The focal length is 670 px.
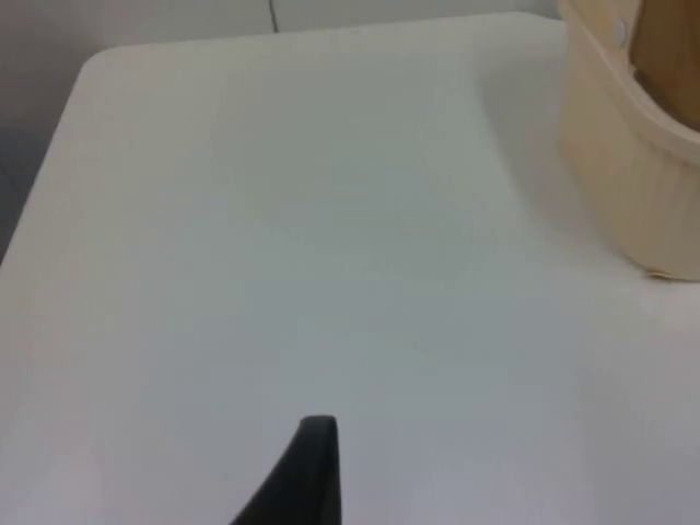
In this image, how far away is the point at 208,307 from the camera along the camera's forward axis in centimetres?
49.9

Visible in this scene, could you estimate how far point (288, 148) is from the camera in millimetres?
619

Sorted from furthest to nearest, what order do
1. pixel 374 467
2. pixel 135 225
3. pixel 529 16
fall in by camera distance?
pixel 529 16 → pixel 135 225 → pixel 374 467

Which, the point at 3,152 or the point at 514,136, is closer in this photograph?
the point at 514,136

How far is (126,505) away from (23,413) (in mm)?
107

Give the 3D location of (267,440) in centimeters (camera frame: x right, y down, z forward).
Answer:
(-5.5, 10.4, 42.3)

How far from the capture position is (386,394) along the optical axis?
43.9 centimetres

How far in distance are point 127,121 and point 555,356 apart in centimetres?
46.5

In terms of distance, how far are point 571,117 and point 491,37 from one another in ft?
0.689

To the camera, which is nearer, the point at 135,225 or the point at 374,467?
the point at 374,467

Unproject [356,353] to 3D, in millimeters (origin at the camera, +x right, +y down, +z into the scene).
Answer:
(1, 55, 462)

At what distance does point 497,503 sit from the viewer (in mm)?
387

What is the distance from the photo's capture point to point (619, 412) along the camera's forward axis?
0.420 metres

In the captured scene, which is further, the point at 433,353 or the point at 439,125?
the point at 439,125

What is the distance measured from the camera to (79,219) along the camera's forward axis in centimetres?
57.6

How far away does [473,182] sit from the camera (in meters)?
0.570

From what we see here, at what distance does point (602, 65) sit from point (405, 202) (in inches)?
7.17

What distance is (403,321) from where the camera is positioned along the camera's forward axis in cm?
47.8

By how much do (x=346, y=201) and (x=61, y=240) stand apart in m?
0.238

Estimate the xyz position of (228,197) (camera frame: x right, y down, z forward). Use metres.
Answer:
(-0.109, -0.067, 0.580)

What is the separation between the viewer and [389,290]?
49.8 cm

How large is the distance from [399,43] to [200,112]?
225 millimetres

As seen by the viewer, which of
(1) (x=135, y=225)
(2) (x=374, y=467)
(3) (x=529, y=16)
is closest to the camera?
(2) (x=374, y=467)
